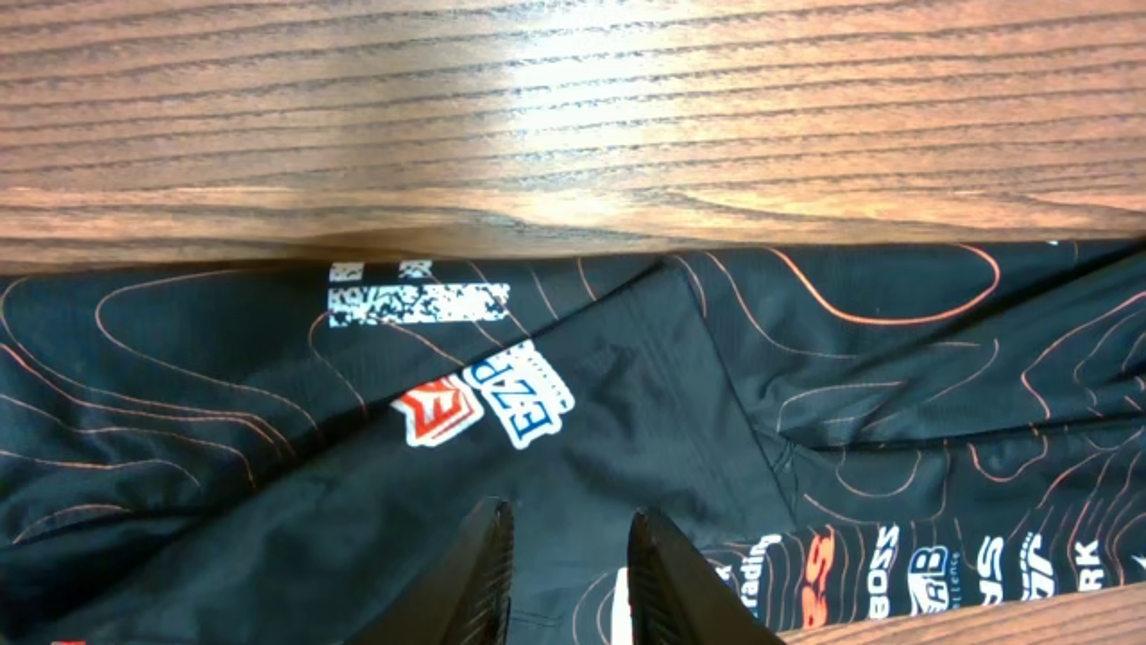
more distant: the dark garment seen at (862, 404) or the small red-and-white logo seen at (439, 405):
The dark garment
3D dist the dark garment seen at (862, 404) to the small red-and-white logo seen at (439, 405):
15.2 cm
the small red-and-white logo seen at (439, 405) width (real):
2.3 cm
